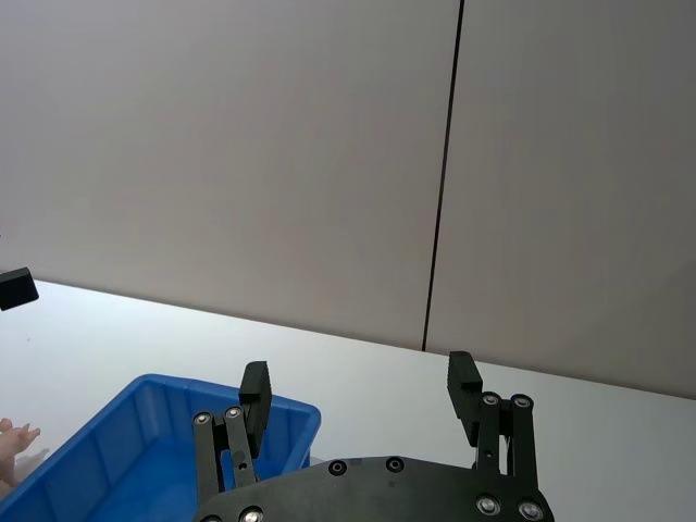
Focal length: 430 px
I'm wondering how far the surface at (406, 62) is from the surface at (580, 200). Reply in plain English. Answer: Just about 238 millimetres.
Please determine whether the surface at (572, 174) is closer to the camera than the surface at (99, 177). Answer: Yes.
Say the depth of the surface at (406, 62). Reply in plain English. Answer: It's about 455 millimetres away.
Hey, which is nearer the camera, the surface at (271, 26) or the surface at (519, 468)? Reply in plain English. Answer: It looks like the surface at (519, 468) is nearer.
